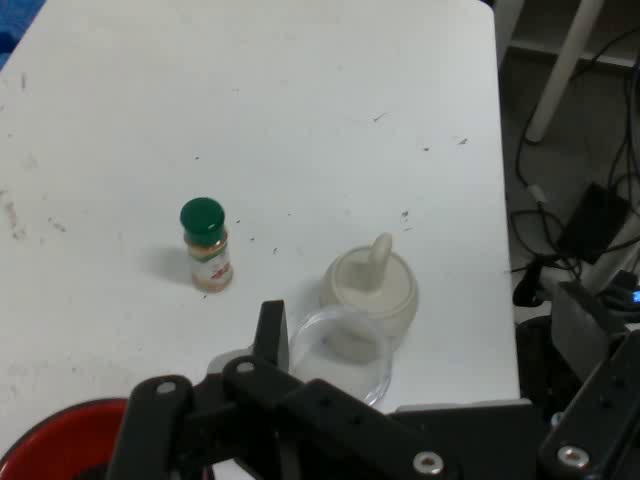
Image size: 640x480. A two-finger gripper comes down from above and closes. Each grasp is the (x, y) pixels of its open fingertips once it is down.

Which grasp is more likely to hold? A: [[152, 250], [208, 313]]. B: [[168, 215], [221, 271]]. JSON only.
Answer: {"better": "B", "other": "misses"}

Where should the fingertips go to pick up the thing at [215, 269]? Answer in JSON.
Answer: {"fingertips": [[170, 240], [239, 230]]}

